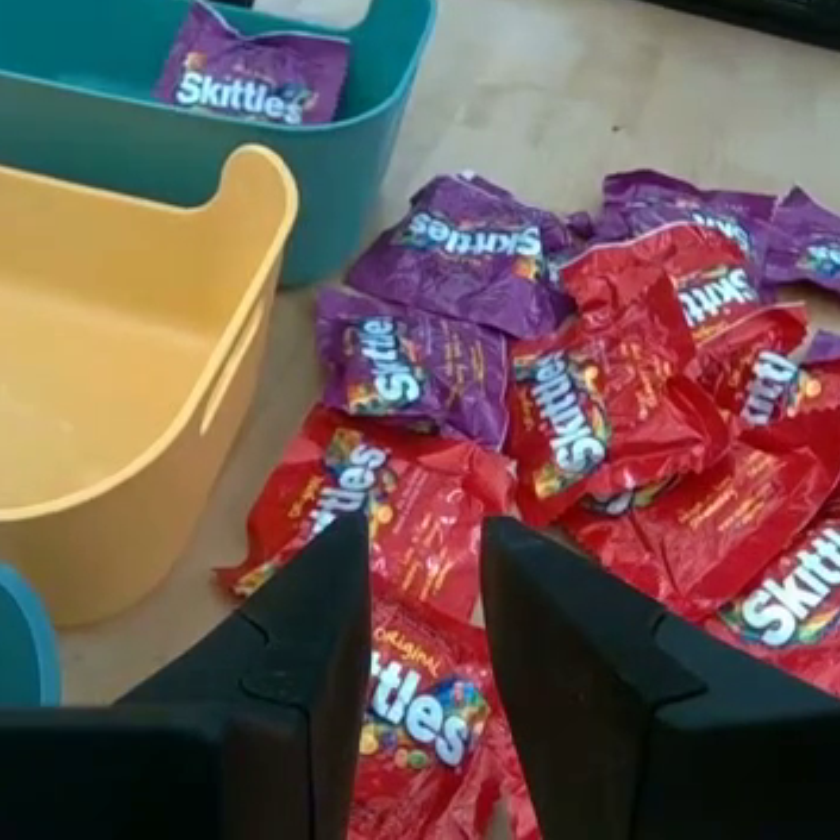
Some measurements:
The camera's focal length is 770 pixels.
In the camera image, which one lacks the other on its left side: the purple packet located at (267,77) or the red packet located at (424,481)? The purple packet
As the camera sees it, on which side, right or left, is the red packet located at (424,481) free to be touched without a sideways swipe also catching the purple packet located at (267,77)? Right
